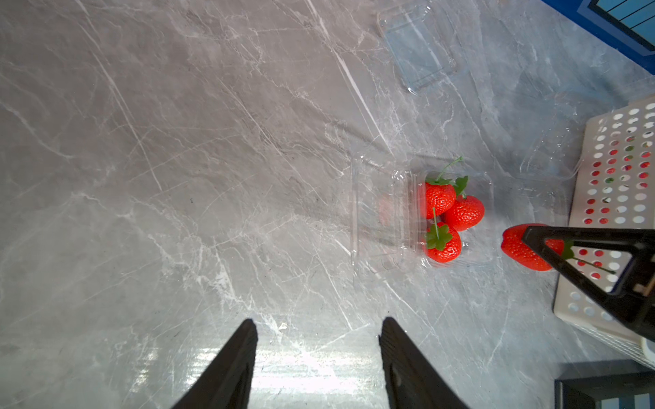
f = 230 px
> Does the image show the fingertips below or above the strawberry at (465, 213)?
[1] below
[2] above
1
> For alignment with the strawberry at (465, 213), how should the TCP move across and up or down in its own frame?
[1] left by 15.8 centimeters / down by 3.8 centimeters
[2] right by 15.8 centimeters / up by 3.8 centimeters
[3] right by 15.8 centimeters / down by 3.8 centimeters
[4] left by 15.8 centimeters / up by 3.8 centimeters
3
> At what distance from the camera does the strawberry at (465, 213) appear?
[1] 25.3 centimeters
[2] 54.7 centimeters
1
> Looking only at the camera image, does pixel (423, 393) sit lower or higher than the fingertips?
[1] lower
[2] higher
1
